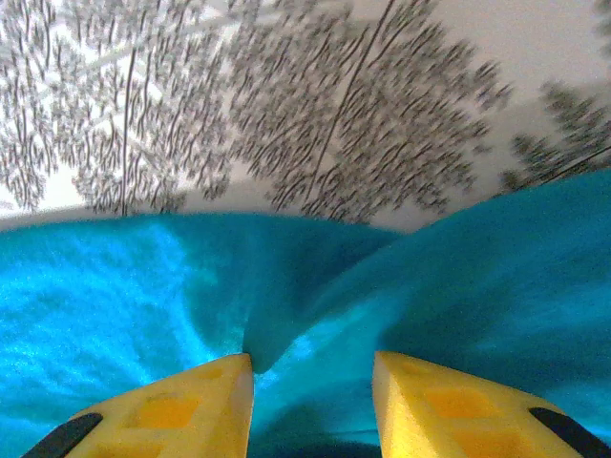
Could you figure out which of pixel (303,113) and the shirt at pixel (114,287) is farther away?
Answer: the shirt at pixel (114,287)
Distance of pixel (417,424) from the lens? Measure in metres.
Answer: 0.060 metres
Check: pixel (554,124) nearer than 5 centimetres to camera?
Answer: no
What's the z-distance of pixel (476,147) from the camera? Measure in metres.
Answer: 0.086 metres
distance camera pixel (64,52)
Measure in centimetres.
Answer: 8.8 centimetres
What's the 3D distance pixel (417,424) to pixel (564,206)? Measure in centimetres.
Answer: 5.5 centimetres
